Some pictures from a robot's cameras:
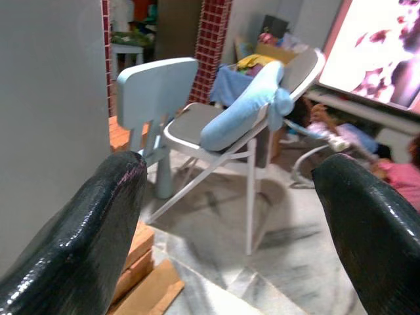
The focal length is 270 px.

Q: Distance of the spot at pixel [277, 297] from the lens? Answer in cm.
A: The spot at pixel [277, 297] sits about 92.2cm away.
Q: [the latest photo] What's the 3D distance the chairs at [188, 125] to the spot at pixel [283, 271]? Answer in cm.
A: They're about 66.4cm apart.
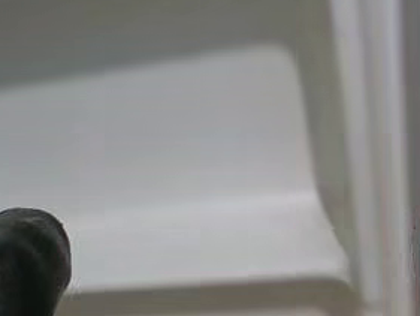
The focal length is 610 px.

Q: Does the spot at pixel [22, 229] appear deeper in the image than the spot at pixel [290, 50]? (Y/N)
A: N
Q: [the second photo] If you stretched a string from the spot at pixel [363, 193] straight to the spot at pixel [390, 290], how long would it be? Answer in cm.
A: roughly 7.6cm
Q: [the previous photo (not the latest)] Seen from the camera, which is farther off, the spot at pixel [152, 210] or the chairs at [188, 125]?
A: The farther one is the spot at pixel [152, 210].
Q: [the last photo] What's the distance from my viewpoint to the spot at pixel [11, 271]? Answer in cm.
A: The camera is 8.0cm from the spot at pixel [11, 271].
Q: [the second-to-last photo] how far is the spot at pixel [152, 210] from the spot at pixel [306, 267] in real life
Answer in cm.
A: That's roughly 67.3cm.
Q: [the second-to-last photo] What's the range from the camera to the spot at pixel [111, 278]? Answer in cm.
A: The camera is 7.4cm from the spot at pixel [111, 278].
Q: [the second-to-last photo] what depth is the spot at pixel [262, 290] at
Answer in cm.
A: The depth is 93.3cm.
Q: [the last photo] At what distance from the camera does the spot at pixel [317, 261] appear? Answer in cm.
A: About 41.4cm from the camera.
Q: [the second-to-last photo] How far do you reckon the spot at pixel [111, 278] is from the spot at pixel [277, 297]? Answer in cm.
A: About 100.2cm apart.
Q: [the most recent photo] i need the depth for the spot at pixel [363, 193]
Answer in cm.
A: About 35.4cm from the camera.
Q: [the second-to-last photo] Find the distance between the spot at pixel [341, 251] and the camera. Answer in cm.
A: The camera is 9.1cm from the spot at pixel [341, 251].
